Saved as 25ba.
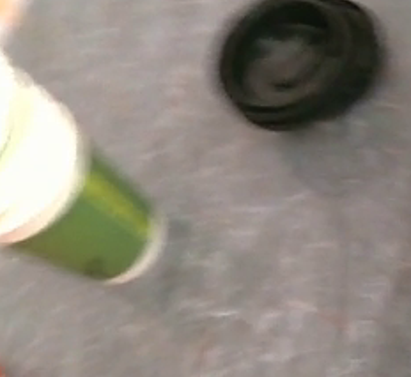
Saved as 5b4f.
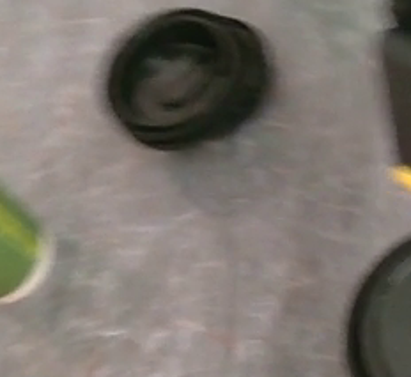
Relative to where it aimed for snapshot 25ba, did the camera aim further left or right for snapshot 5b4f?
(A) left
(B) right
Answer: B
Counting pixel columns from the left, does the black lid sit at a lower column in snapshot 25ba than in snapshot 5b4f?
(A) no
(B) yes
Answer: A
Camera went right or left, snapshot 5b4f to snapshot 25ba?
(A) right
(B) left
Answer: B
